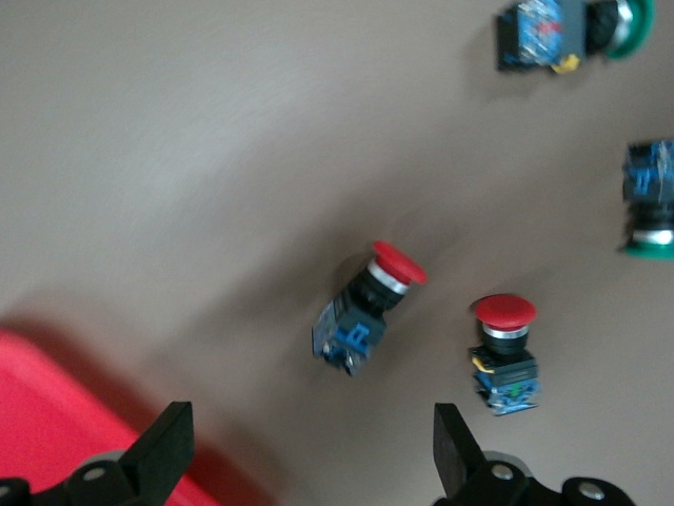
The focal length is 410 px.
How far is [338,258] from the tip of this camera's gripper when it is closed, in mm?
119

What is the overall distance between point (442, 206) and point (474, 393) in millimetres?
147

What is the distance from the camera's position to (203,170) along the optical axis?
0.785ft

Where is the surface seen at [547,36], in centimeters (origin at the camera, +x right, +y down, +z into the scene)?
(11.8, -12.7, 23.2)

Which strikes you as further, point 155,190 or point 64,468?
point 64,468

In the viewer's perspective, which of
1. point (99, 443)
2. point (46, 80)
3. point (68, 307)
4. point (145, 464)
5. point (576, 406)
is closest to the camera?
point (145, 464)

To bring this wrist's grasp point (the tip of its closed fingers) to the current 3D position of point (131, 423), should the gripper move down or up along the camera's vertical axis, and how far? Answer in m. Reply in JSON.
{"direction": "down", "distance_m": 0.047}

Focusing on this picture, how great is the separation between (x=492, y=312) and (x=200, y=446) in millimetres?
220

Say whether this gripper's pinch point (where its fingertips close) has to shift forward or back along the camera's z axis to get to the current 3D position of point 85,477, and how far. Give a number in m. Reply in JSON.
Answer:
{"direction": "back", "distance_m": 0.063}

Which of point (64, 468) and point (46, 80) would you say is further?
point (64, 468)

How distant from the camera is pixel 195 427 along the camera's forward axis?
0.28m

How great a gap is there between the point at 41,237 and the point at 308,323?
0.543 feet

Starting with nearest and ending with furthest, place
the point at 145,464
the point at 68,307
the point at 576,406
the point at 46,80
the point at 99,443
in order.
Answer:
1. the point at 145,464
2. the point at 46,80
3. the point at 68,307
4. the point at 99,443
5. the point at 576,406

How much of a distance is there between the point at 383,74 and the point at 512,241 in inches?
5.58

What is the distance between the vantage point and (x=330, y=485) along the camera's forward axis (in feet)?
1.01

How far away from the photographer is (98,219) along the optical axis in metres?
0.24

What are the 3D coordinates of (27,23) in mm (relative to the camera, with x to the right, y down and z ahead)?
(-161, -120, 209)

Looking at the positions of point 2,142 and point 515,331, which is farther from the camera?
point 515,331

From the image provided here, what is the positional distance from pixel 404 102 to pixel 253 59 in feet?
0.30

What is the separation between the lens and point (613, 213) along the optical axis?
0.29 meters

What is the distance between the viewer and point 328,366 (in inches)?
11.14

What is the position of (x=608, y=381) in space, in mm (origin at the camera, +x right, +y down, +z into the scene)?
(216, 100, 326)

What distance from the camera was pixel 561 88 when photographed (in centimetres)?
26.2

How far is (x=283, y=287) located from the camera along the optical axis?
26.5 cm

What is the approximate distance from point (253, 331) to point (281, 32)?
0.18 metres

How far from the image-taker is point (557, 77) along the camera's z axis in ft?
0.85

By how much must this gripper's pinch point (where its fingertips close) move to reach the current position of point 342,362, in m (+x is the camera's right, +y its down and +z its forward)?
(0.012, 0.002, 0.086)
